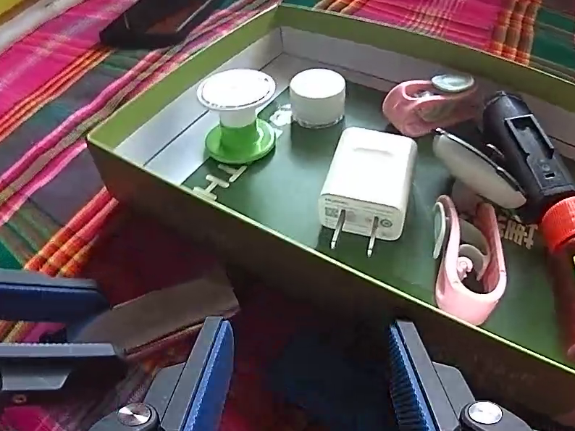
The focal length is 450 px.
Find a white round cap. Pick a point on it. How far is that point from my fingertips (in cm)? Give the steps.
Where the fingertips would meet: pixel (308, 339), depth ≈ 12.9 cm
White round cap: pixel (319, 97), depth ≈ 20.4 cm
Ahead = object depth − fingertip depth = 20.4 − 12.9 = 7.5 cm
Right of the fingertips ≈ 0.6 cm
Down from the fingertips ≈ -9.2 cm
Straight-line distance = √(ahead² + right² + down²) = √(7.5² + 0.6² + (-9.2)²) = 11.9 cm
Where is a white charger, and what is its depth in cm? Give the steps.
Pixel: (369, 184)
Edges: (324, 183), (408, 199)
Size in pixels = √((408 − 324)² + (199 − 183)²) = 86 px
True size ≈ 3.2 cm
Distance = focal length × true size ÷ size in pixels = 450 × 3.2 ÷ 86 = 16.7 cm
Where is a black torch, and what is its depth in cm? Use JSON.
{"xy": [525, 151], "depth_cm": 16.9}
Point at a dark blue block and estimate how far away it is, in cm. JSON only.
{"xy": [344, 390], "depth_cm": 12.4}
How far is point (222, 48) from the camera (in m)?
0.222
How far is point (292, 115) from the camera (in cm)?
22.3
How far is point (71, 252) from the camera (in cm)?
17.8
